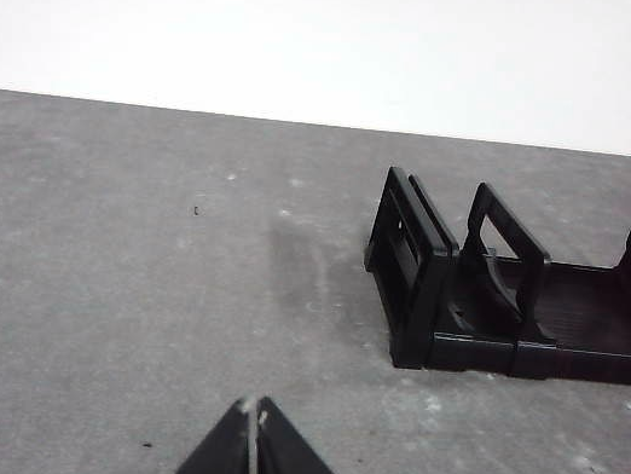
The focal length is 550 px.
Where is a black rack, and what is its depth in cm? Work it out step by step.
Location: (532, 317)
Edges: (493, 371), (507, 207)
Span in the image = √((507 − 493)² + (371 − 207)²) = 165 px
Real span ≈ 10.1 cm
Depth = focal length × real span / span in the image = 550 × 10.1 / 165 = 33.7 cm
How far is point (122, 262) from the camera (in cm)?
38.4
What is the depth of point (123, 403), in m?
0.275
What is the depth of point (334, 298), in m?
0.375
